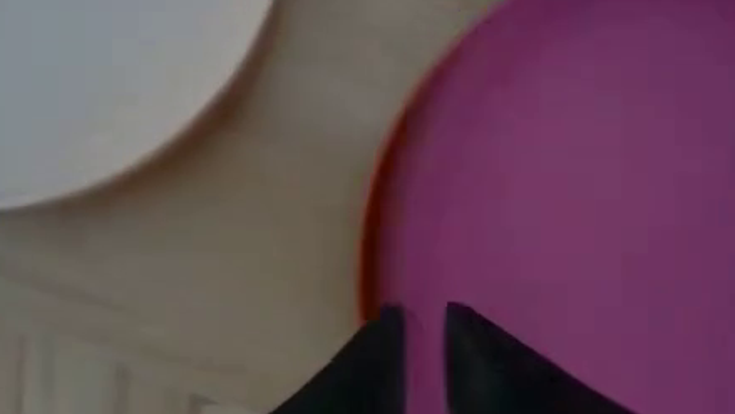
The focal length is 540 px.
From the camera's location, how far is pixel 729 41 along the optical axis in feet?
0.607

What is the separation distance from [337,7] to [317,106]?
36 mm

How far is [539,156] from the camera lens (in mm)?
181

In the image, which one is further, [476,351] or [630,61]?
[630,61]

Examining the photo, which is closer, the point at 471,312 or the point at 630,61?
the point at 471,312

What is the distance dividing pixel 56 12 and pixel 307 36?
0.078 meters

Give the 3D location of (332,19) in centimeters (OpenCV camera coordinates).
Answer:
(-1.2, -6.6, 19.4)

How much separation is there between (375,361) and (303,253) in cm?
11.6

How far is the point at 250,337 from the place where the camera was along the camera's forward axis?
18.6 cm

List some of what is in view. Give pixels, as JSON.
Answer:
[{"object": "orange plate", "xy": [372, 225]}]

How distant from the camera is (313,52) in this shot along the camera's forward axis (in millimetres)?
193

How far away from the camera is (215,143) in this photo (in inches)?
7.41

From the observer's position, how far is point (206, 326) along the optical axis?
0.605 feet

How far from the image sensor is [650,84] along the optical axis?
184 mm

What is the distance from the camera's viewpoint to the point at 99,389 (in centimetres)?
21.5

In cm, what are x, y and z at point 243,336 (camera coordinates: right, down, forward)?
(-4.3, 4.5, 18.6)

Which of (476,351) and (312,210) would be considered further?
(312,210)
